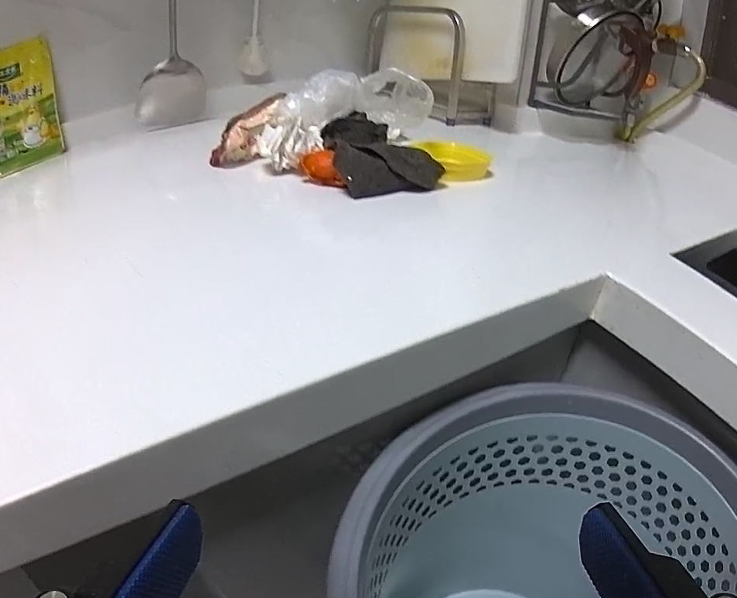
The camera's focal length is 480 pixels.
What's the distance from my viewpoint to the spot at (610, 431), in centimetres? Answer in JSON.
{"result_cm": 27.8}

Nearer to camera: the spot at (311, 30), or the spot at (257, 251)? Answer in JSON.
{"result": "spot at (257, 251)"}

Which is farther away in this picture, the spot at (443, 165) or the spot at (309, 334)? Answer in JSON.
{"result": "spot at (443, 165)"}

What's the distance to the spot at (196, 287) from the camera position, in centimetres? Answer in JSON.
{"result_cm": 23.8}

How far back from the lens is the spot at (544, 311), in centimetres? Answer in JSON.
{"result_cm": 25.8}

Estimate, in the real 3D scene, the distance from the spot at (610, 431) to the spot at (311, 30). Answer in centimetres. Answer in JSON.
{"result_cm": 69.3}

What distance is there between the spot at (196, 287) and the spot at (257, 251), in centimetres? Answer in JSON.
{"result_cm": 4.8}

